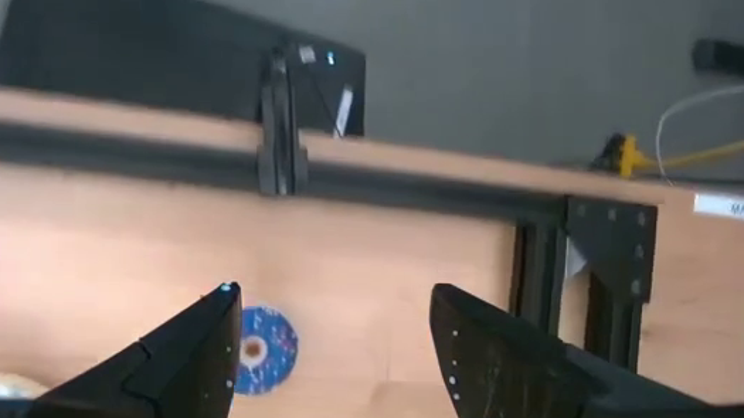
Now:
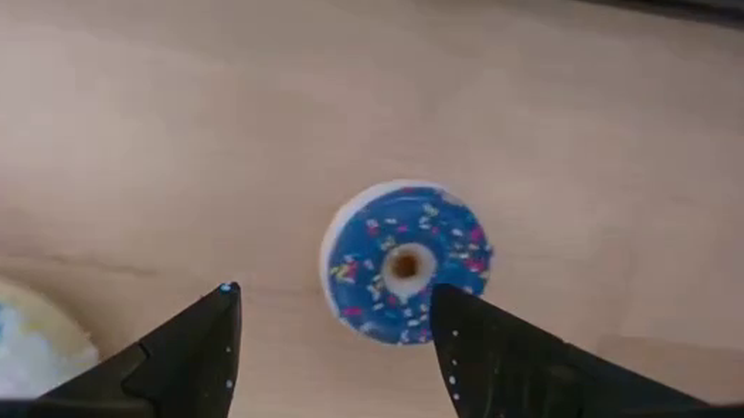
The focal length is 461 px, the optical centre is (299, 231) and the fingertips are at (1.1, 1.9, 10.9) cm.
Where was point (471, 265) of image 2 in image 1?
[283, 346]
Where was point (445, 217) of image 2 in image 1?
[267, 321]
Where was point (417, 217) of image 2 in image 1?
[252, 322]
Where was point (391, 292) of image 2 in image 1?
[245, 365]
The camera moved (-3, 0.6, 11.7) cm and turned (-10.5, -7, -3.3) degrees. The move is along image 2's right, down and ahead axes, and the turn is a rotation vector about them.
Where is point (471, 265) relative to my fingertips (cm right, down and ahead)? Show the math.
In image 1: (283, 346)
Lens distortion: small
Corrected for the turn = (283, 346) rotated by (10.5, 7, 3.3) degrees = (335, 260)
Parallax in x = 335 - 471 = -136 px
Pixels from centre = 335 - 299 = 36 px
Depth = (focal length * move right - pixels from centre * move ahead) / parallax = (461 * (-3) - 36 * 11.7) / (-136) = (-1383 - 421.2) / (-136) = -1804.2 / (-136) = 13.3 cm
Right of the camera = (x - centre x) * depth / focal length = (471 - 299) * 13.3 / 461 = 5.0 cm
Down from the camera = (y - centre y) * depth / focal length = (265 - 231) * 13.3 / 461 = 1.0 cm
From the fingertips = (right, down, depth) - fingertips = (5.0, 1.0, 13.3) - (1.1, 1.9, 10.9) = (3.9, -0.9, 2.4) cm
Is that point where the fingertips would close? no
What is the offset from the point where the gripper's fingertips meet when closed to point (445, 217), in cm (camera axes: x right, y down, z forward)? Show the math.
In image 1: (267, 321)
Lens distortion: small
Corrected for the turn = (267, 321) rotated by (10.5, 7, 3.3) degrees = (321, 235)
Parallax in x = 321 - 445 = -124 px
Pixels from centre = 321 - 299 = 22 px
Depth = (focal length * move right - pixels from centre * move ahead) / parallax = (461 * (-3) - 22 * 11.7) / (-124) = (-1383 - 257.4) / (-124) = -1640.4 / (-124) = 13.2 cm
Right of the camera = (x - centre x) * depth / focal length = (445 - 299) * 13.2 / 461 = 4.2 cm
Down from the camera = (y - centre y) * depth / focal length = (217 - 231) * 13.2 / 461 = -0.4 cm
From the fingertips = (right, down, depth) - fingertips = (4.2, -0.4, 13.2) - (1.1, 1.9, 10.9) = (3.1, -2.3, 2.3) cm
Is that point where the fingertips would close? no
